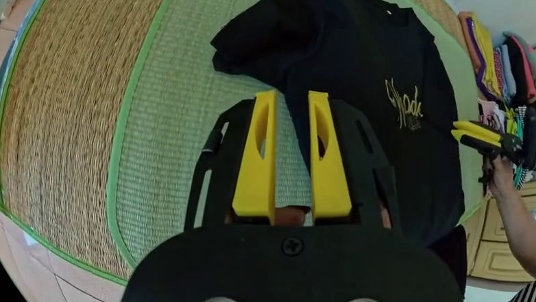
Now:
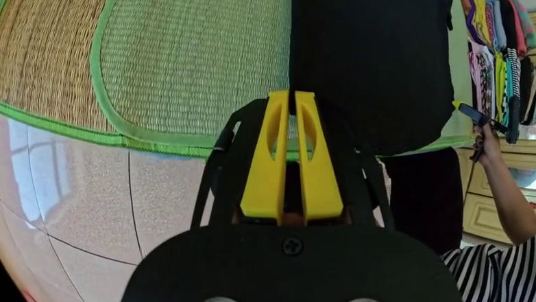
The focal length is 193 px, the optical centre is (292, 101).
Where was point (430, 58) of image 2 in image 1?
[440, 153]
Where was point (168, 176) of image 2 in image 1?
hidden
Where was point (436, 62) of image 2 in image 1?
[446, 154]
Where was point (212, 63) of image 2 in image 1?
hidden
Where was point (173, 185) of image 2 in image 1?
hidden
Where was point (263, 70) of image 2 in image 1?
hidden
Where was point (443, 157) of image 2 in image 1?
[449, 238]
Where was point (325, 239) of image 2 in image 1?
on the gripper
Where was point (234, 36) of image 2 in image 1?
hidden
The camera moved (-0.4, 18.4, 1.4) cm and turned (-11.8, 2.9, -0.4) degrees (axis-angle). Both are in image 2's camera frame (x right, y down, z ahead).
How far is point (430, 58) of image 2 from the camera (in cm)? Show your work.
In image 1: (440, 153)
Lens distortion: too large to triangulate
Depth by eye: about 48.6 cm
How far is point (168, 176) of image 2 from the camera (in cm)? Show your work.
In image 1: hidden, so can't triangulate
Depth by eye: about 70.5 cm
